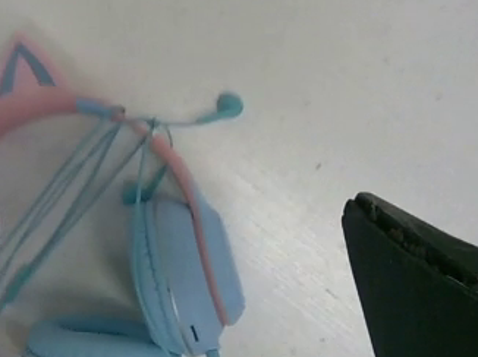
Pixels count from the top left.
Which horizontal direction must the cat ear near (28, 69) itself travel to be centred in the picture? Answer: Right
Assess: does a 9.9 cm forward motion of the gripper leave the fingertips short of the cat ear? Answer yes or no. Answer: Yes
